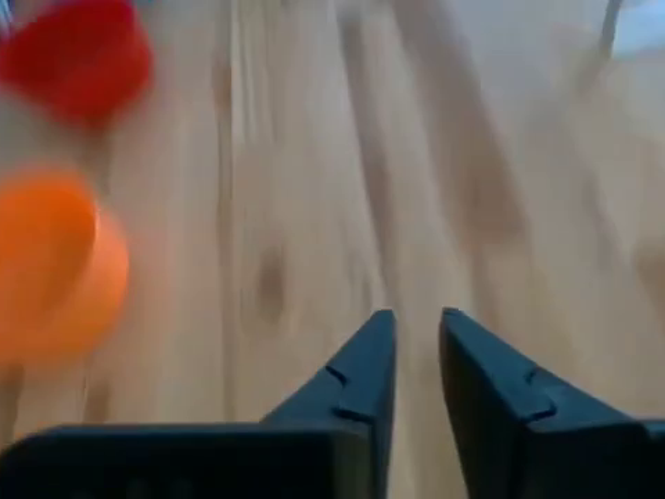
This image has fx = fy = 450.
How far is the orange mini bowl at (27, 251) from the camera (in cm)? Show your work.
Physical span ≈ 11.6 cm
Edges: (27, 173), (27, 366)
Span in pixels = 366 − 173 = 193 px
Depth = focal length × physical span ÷ span in pixels = 450 × 11.6 ÷ 193 = 27.0 cm
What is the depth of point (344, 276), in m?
0.258
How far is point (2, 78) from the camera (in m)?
0.334
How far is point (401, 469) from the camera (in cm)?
21.0
